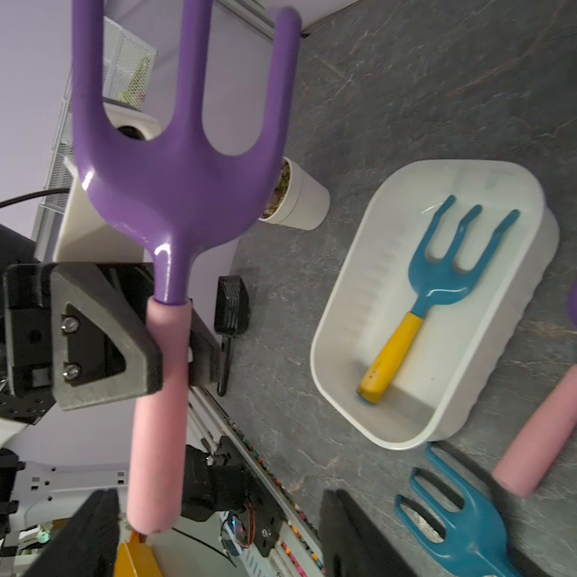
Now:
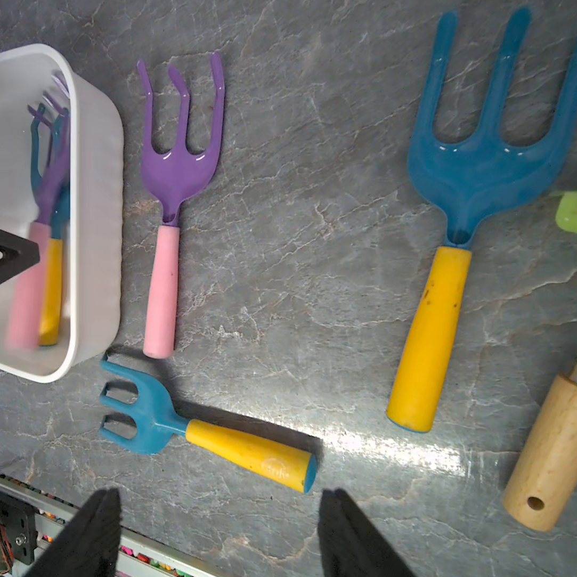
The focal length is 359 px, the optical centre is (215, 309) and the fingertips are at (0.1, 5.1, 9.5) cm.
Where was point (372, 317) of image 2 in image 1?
out of view
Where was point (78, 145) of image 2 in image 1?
[518, 268]
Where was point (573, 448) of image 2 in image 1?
out of view
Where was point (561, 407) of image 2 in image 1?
out of view
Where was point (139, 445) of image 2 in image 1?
[439, 554]
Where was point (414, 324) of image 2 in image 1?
out of view
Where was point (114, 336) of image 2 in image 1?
[451, 435]
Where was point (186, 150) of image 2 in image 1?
out of view
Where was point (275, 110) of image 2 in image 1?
out of view
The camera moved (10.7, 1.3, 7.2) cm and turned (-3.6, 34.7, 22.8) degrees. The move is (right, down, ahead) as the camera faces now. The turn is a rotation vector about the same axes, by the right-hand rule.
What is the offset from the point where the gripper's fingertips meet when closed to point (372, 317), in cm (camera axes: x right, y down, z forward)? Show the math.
Match in image 1: out of view, so can't triangulate
Estimated depth: about 23.9 cm
Right of the camera = (x - centre x) * depth / focal length = (372 - 215) * 23.9 / 359 = 10.5 cm
Down from the camera = (y - centre y) * depth / focal length = (317 - 309) * 23.9 / 359 = 0.5 cm
From the fingertips = (right, down, depth) - fingertips = (10.5, 0.5, 23.9) - (0.1, 5.1, 9.5) = (10.4, -4.6, 14.4) cm
Would the fingertips close on that exact spot? no
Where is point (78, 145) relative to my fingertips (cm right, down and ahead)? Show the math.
Match in image 1: (518, 268)
Lens distortion: small
Without the rotation = (518, 268) rotated by (3.6, -34.7, -22.8) degrees = (223, 204)
Parallax in x = 223 - 78 = 145 px
Pixels from centre = 223 - 215 = 8 px
Depth = (focal length * move right - pixels from centre * move ahead) / parallax = (359 * 10.7 - 8 * 7.2) / 145 = (3841.3 - 57.6) / 145 = 3783.7 / 145 = 26.1 cm
Right of the camera: about -10.0 cm
Down from the camera: about -11.1 cm
From the fingertips = (right, down, depth) - fingertips = (-10.0, -11.1, 26.1) - (0.1, 5.1, 9.5) = (-10.1, -16.2, 16.6) cm
Would the fingertips close on that exact spot? no
